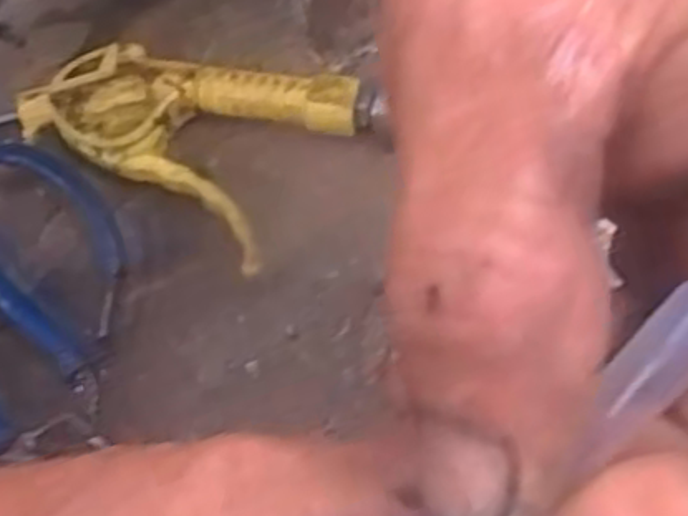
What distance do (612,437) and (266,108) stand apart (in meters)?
0.283

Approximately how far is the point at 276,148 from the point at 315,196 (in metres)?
0.028

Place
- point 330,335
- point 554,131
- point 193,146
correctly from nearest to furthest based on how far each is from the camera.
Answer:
1. point 554,131
2. point 330,335
3. point 193,146

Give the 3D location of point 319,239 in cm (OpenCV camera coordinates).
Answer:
(-0.9, -0.7, 37.2)

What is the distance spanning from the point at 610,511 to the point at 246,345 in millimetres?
259

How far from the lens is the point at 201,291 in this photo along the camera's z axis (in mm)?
369

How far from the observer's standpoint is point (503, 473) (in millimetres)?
112

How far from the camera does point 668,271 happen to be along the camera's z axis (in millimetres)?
115

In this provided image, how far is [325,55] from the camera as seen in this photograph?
1.341 feet

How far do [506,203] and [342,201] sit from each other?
0.888 ft

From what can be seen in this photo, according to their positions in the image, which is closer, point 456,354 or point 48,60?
point 456,354

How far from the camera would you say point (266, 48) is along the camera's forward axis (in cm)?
40.8

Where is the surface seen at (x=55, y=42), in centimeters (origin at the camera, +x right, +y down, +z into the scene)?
(-12.4, -9.3, 42.6)

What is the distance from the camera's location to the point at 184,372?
1.176 ft

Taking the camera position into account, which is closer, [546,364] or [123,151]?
[546,364]

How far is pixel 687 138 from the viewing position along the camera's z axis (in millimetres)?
106

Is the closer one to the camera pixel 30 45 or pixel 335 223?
pixel 335 223

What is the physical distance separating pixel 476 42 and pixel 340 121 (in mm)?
268

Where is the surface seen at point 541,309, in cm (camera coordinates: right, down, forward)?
(2.1, 0.6, 10.6)

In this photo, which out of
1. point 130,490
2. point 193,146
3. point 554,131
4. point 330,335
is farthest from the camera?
point 193,146

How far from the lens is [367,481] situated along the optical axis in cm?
16.7

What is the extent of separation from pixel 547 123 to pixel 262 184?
28.3 centimetres

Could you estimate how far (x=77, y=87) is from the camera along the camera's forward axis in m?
0.390
